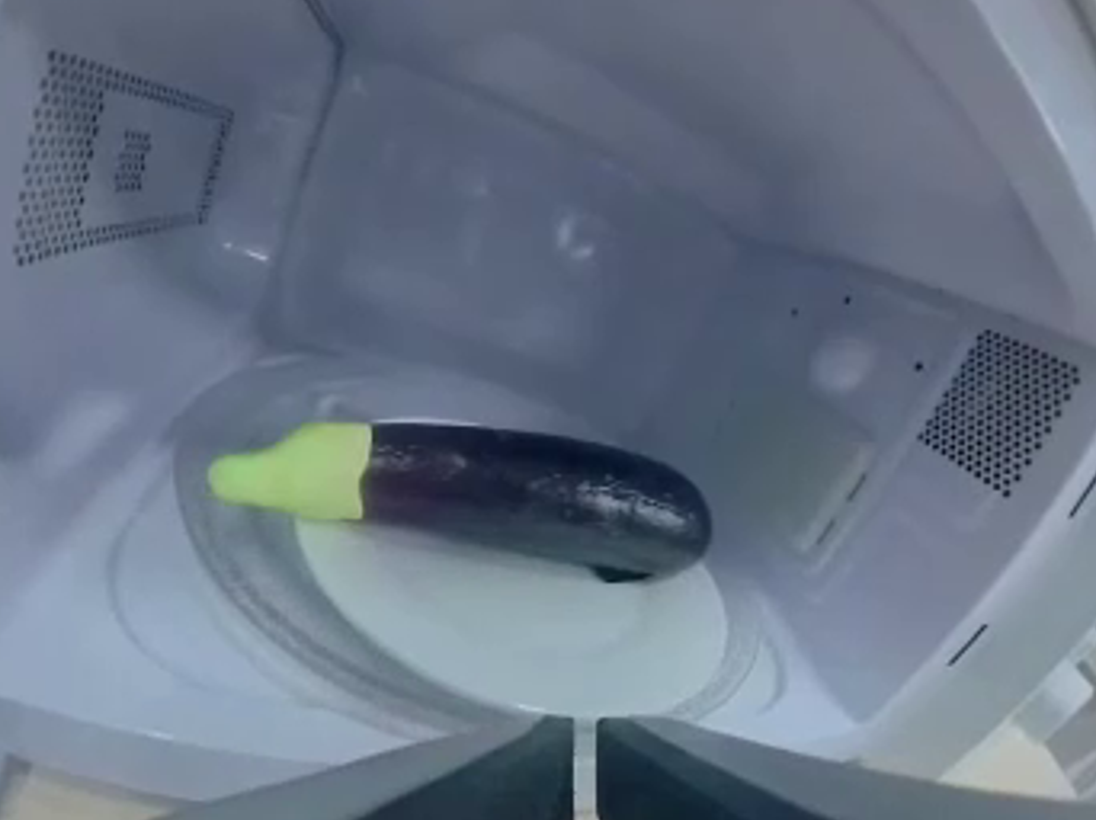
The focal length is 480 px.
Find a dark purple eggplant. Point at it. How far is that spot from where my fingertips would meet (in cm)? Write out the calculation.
Where the fingertips would meet: pixel (619, 707), depth ≈ 11.0 cm
Dark purple eggplant: pixel (517, 491), depth ≈ 16.6 cm
Forward = object depth − fingertip depth = 16.6 − 11.0 = 5.6 cm
Right of the fingertips ≈ -3.2 cm
Down from the fingertips ≈ -5.1 cm
Distance = √(forward² + right² + down²) = √(5.6² + (-3.2)² + (-5.1)²) = 8.2 cm
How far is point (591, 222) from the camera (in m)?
0.279
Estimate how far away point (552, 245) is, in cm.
28.2
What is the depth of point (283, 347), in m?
0.254
